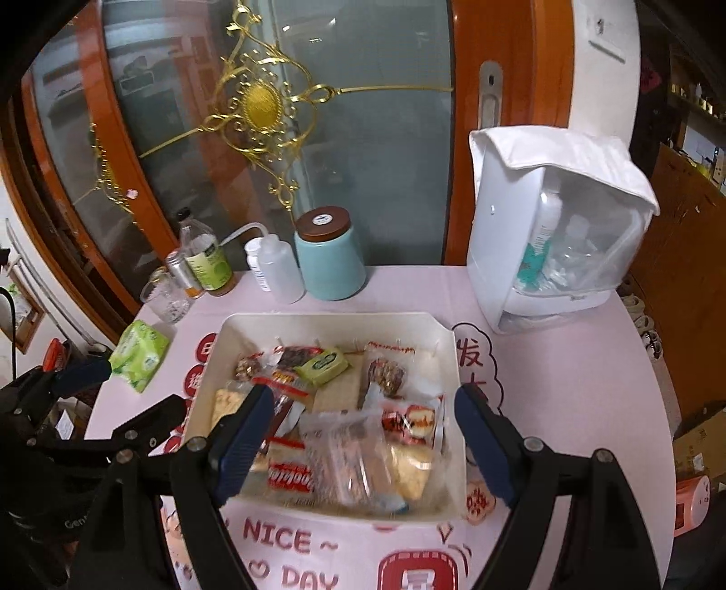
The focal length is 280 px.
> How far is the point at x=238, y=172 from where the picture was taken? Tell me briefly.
The depth at the point at x=238, y=172 is 0.427 meters.
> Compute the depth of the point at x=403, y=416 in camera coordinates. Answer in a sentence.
In camera coordinates, the point at x=403, y=416 has a depth of 0.292 meters.
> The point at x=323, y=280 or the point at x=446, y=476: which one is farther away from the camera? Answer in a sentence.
Of the two, the point at x=323, y=280 and the point at x=446, y=476, the farther is the point at x=323, y=280.
